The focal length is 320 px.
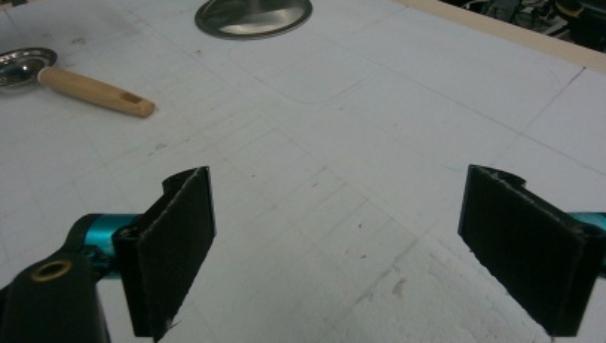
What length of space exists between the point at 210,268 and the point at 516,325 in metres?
0.158

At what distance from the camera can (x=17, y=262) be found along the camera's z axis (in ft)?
0.624

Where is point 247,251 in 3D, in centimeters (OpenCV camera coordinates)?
(-3.2, 4.7, 18.8)

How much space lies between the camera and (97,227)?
74 millimetres

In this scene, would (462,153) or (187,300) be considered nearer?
(187,300)

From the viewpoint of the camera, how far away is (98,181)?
0.229m

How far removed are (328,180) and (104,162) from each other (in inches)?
6.64

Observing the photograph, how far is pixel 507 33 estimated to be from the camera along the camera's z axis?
352 millimetres

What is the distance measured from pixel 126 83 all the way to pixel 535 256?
0.345 m

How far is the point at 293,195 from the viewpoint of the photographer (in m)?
0.213

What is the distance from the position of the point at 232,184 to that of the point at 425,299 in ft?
0.449

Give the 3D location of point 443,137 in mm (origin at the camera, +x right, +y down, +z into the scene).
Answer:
(106, -26, 242)

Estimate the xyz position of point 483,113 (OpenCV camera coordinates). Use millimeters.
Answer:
(145, -47, 258)

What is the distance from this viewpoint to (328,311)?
16.3 centimetres

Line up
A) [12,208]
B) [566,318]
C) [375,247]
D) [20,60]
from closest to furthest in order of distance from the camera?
1. [566,318]
2. [375,247]
3. [12,208]
4. [20,60]

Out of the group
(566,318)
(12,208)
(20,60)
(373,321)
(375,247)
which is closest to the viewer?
(566,318)

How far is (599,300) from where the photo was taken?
0.526 feet

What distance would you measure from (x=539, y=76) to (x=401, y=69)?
121 millimetres

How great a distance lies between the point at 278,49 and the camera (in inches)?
13.43

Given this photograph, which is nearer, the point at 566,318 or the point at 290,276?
the point at 566,318

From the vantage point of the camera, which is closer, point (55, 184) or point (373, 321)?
point (373, 321)

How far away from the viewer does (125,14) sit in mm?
423

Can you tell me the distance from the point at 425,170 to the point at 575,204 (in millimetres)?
90
